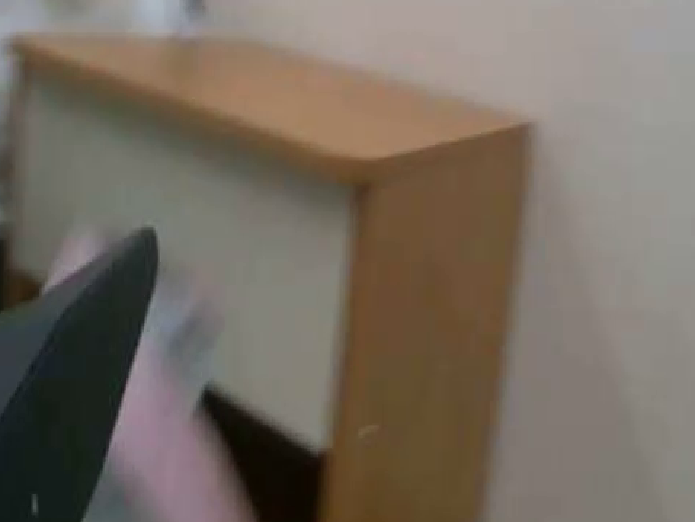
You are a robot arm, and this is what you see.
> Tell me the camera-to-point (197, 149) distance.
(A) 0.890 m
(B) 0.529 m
B
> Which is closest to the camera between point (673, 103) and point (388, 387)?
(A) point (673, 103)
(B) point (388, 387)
B
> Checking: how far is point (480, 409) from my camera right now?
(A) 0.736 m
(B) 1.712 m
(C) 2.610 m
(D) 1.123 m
A
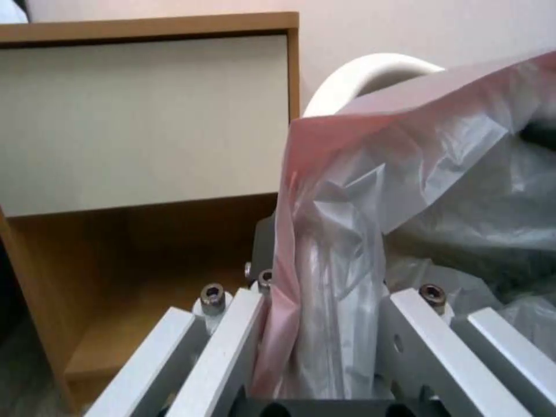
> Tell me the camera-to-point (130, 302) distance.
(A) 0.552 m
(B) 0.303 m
A
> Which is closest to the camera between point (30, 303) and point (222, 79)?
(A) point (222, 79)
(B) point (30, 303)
A
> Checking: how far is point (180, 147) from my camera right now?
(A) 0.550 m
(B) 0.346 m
B
